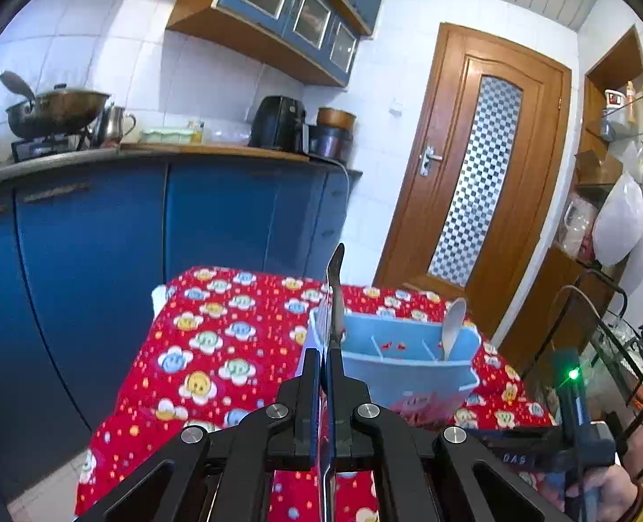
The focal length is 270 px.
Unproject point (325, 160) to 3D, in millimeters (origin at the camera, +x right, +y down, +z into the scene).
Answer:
(17, -525, 1373)

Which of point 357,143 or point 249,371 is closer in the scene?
point 249,371

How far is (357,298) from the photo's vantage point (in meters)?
0.503

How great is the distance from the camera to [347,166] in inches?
64.07

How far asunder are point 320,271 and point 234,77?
1.222 meters

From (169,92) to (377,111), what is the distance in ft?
3.763

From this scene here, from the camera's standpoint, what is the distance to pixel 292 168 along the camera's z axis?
1011 mm

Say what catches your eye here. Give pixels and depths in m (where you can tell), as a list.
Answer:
- wooden door [479,177]: 1.299 m
- light blue utensil holder [403,363]: 0.192 m
- thin metal utensil [336,292]: 0.139 m
- wok [56,110]
- grey-white spoon [453,326]: 0.259 m

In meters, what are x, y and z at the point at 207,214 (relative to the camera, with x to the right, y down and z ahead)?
(-0.322, -0.138, 0.729)

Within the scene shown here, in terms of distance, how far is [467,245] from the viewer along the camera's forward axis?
1419 mm

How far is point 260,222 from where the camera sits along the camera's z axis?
97.2 centimetres

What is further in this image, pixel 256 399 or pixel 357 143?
pixel 357 143

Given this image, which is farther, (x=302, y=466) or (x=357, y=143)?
(x=357, y=143)

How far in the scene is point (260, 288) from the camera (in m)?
0.462

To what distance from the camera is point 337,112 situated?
4.470ft

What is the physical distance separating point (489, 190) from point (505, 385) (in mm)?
1292

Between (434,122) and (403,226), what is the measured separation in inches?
25.63

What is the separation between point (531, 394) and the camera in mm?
449
